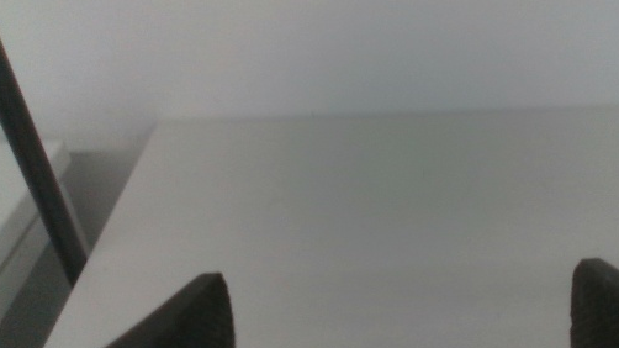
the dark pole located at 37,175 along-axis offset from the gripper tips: 28.5 cm
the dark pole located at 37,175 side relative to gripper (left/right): Left
